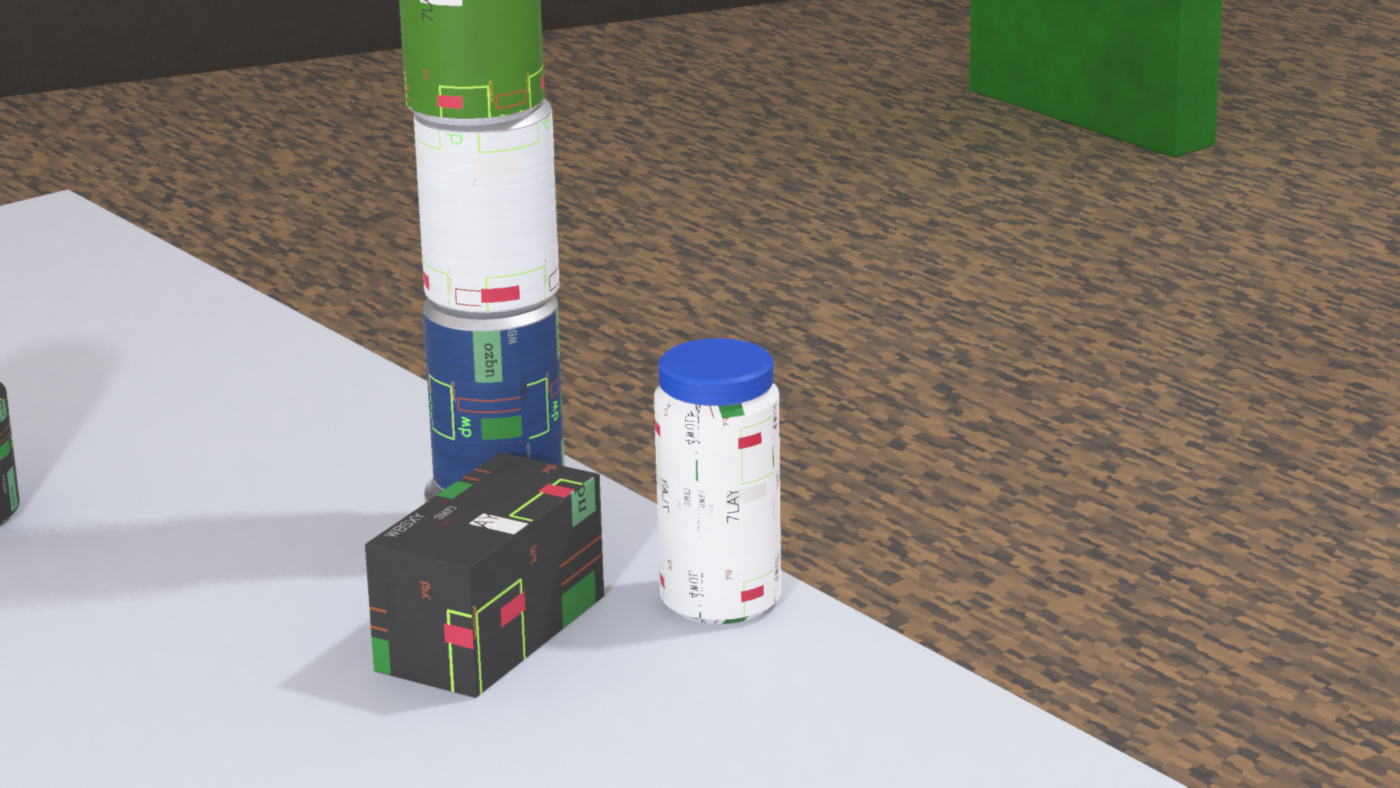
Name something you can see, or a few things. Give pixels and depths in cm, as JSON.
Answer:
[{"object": "jar", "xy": [718, 480], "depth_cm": 156.9}]

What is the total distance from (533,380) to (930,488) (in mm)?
1922

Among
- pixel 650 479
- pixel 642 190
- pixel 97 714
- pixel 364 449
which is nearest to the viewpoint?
pixel 97 714

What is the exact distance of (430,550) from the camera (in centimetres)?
152.8

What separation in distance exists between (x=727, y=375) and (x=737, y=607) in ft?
0.43

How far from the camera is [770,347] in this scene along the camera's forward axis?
3943 millimetres

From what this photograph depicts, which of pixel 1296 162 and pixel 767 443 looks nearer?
pixel 767 443

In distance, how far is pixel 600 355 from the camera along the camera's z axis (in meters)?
3.93

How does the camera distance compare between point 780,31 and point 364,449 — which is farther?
point 780,31

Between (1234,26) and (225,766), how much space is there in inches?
159.07

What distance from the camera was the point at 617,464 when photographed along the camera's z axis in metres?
3.61

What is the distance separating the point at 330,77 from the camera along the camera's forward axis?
509.3cm

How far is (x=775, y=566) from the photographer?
5.282 feet

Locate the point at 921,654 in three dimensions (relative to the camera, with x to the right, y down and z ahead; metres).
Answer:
(0.116, 0.136, 1.573)

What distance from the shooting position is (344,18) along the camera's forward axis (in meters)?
5.19

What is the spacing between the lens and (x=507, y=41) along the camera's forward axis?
1568 millimetres

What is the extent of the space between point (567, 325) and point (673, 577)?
95.99 inches

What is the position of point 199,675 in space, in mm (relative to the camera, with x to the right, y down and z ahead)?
(-260, 146, 1568)
